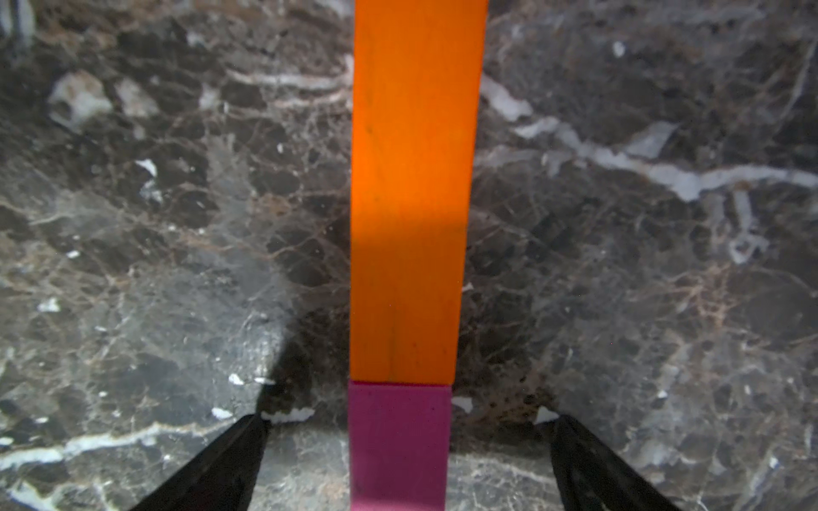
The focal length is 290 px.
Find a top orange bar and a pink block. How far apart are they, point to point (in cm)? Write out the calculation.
Top orange bar: pixel (419, 39), depth: about 6.3 cm
Pink block: pixel (398, 416), depth: about 8.0 cm
Gap in the image plane: about 8.6 cm
Depth gap = 8.0 - 6.3 = 1.7 cm
Total distance = sqrt(gap in the image plane^2 + depth gap^2) = sqrt(8.6^2 + 1.7^2) = 8.8 cm
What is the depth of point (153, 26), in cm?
7.4
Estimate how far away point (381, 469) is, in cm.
8.3
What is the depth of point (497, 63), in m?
0.08
